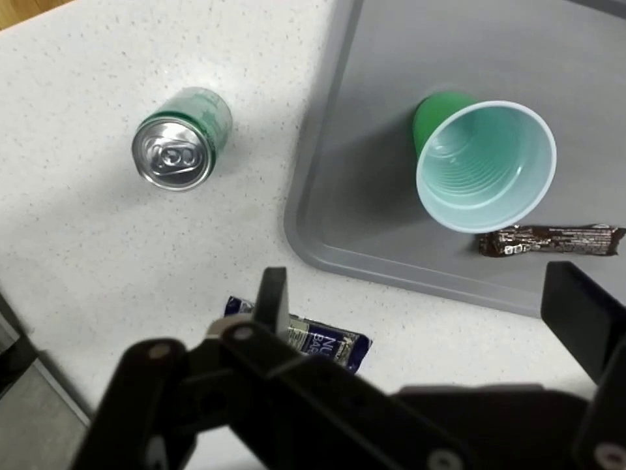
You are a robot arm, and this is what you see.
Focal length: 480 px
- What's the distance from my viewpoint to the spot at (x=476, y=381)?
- approximately 56.7 centimetres
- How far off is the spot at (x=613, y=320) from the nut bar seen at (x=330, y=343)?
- approximately 41.7 centimetres
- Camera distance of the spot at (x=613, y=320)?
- approximately 11.9 centimetres
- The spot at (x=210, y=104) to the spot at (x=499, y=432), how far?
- approximately 33.7 centimetres
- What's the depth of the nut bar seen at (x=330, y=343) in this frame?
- approximately 52.0 centimetres
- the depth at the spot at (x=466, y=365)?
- approximately 55.6 centimetres
